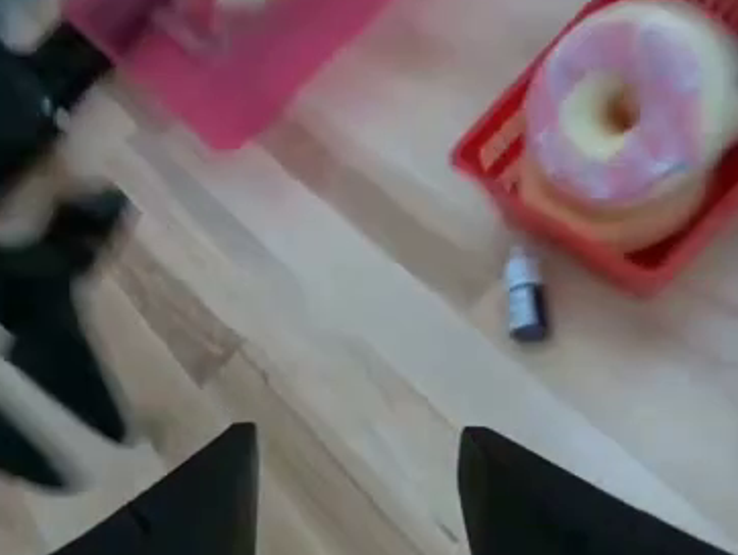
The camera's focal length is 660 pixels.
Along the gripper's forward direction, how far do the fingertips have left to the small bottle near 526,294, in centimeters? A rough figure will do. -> Roughly 21 cm ahead of the tips.
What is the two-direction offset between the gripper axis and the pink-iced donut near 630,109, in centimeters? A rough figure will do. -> The gripper should go 12 cm to the right and 5 cm up.
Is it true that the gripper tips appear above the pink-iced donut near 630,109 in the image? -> No.
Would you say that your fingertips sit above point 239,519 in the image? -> Yes.
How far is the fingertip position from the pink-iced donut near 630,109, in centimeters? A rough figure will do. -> About 23 cm straight-line.
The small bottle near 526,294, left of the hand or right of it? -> Right!
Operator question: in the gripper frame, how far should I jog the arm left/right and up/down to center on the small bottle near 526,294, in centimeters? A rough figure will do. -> Aligning the claw with the small bottle near 526,294 in the gripper's frame takes 10 cm to the right and 3 cm down.
